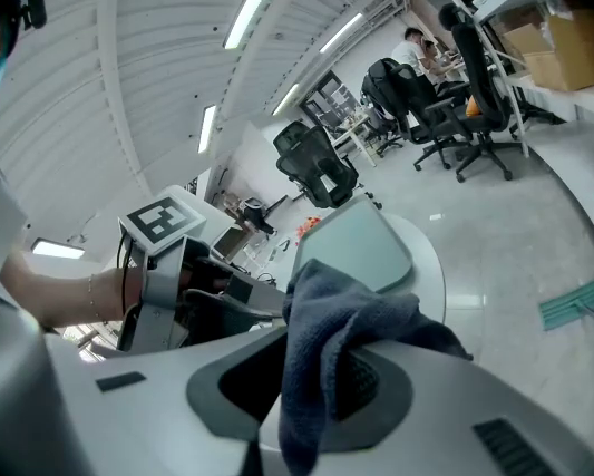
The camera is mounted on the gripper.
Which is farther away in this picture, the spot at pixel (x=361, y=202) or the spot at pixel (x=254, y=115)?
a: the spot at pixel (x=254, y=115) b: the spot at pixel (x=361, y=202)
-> a
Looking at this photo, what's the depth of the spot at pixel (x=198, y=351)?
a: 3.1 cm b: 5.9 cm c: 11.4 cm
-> b
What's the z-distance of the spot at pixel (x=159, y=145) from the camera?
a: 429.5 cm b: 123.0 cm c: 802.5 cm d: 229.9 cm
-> d
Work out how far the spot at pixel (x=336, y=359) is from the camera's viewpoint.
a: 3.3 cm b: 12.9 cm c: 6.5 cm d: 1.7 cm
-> c
